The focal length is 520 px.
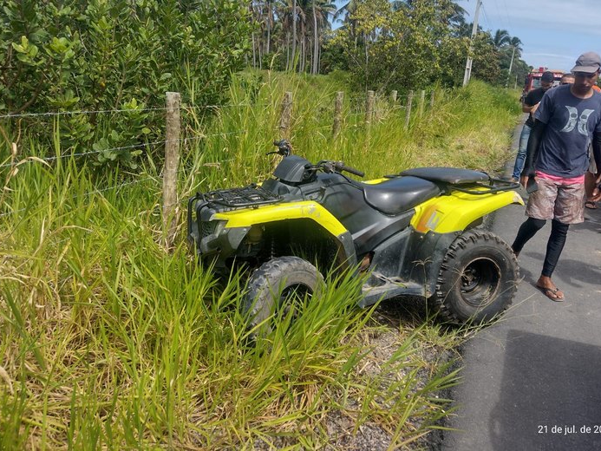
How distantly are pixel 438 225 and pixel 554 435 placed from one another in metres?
1.35

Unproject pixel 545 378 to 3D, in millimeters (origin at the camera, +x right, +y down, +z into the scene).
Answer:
(1485, 930, 3143)

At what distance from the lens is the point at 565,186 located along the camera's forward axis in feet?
13.9

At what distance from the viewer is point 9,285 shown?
7.89 feet

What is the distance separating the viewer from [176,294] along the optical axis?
2.73 meters

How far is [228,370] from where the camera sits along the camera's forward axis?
2.58 meters

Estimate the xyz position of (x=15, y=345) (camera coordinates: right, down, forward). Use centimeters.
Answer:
(-130, 55, 234)

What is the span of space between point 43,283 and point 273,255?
4.47 feet

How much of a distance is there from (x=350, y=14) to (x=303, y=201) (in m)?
11.8

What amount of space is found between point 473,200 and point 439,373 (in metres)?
1.25

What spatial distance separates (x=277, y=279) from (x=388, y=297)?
2.76 ft

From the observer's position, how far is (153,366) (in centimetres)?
238

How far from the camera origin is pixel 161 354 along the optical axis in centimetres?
260

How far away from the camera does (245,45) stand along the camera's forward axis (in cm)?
508

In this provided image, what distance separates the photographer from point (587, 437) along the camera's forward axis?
2.68 m

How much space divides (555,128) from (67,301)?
3818 millimetres

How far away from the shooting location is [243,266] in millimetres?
3202

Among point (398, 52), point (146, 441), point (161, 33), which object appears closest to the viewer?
point (146, 441)

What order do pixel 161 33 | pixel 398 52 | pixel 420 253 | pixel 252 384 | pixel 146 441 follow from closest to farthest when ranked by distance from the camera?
pixel 146 441, pixel 252 384, pixel 420 253, pixel 161 33, pixel 398 52

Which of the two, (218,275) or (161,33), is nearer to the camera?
(218,275)

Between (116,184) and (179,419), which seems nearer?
(179,419)

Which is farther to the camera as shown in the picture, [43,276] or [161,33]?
[161,33]

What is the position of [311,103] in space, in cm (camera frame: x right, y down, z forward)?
(13, -139, 586)
